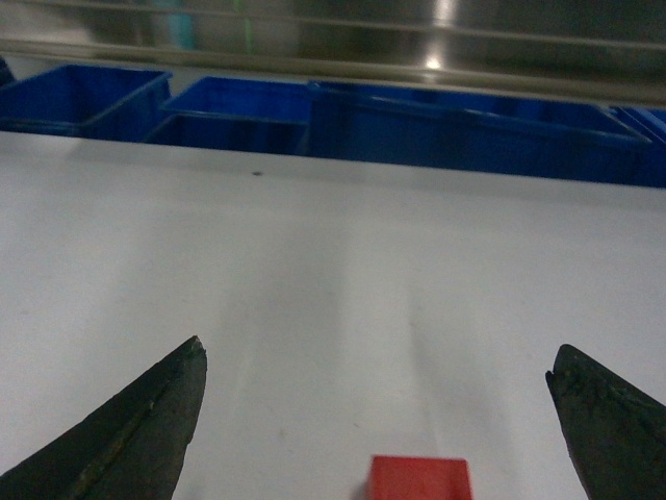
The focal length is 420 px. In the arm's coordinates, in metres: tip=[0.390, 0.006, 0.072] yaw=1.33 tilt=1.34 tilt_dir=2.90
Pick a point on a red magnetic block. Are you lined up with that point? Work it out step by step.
Red magnetic block: pixel (418, 477)
Where the gripper would land if lowered straight down: (364, 458)
Gap right in the picture ≈ 0.018 m
Gap up in the picture ≈ -0.006 m
Picture right, in the arm's axes = (cos(yaw), sin(yaw)) = (cos(1.33), sin(1.33)) = (0.238, 0.971)
Picture up, in the arm's axes = (-sin(yaw), cos(yaw)) = (-0.971, 0.238)
Move = gap right × picture right + gap up × picture up = 0.018 × (0.238, 0.971) + (-0.006) × (-0.971, 0.238) = (0.010, 0.016) m
Target = tip + move = (0.390, 0.006) + (0.010, 0.016) = (0.400, 0.022) m
Distance to move = √(0.010² + 0.016²) = 0.019 m
Lined up (within 0.02 m)? 0.019 < 0.02, so yes
